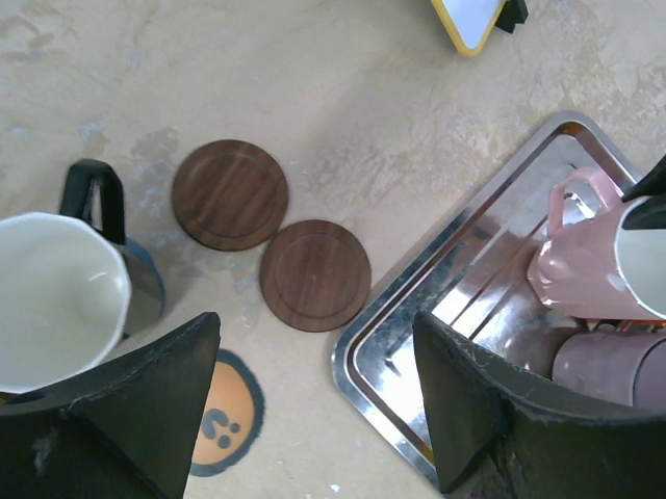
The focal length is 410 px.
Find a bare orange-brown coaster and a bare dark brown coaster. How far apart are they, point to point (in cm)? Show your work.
Bare orange-brown coaster: pixel (232, 420), depth ≈ 30.5 cm
Bare dark brown coaster: pixel (230, 194), depth ≈ 32.0 cm
Difference across the image ≈ 17.3 cm
Depth difference = 32.0 - 30.5 = 1.5 cm
Total distance = sqrt(difference across the image^2 + depth difference^2) = sqrt(17.3^2 + 1.5^2) = 17.4 cm
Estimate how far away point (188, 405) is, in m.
0.12
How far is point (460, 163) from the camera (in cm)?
36.9
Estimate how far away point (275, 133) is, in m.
0.34
